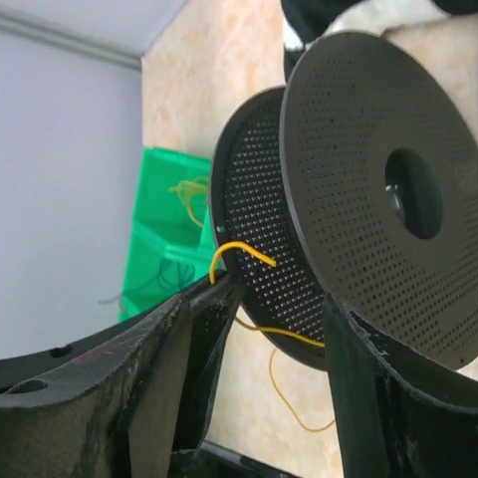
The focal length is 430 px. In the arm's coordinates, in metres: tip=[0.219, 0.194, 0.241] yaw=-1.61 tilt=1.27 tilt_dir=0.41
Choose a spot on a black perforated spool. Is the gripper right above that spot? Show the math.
Black perforated spool: pixel (368, 110)
Spot straight below the gripper: (469, 306)
Gap right in the picture ≈ -0.021 m
Gap up in the picture ≈ 0.106 m
Picture right, in the arm's axes = (cos(yaw), sin(yaw)) = (cos(-1.61), sin(-1.61)) = (-0.039, -0.999)
Picture up, in the arm's axes = (-sin(yaw), cos(yaw)) = (0.999, -0.039)
Move = gap right × picture right + gap up × picture up = -0.021 × (-0.039, -0.999) + 0.106 × (0.999, -0.039) = (0.107, 0.017) m
New position = tip + move = (0.219, 0.194) + (0.107, 0.017) = (0.326, 0.211) m
Length of the move = √(0.107² + 0.017²) = 0.108 m
Lined up (within 0.02 m)? 0.108 ≥ 0.02, so no
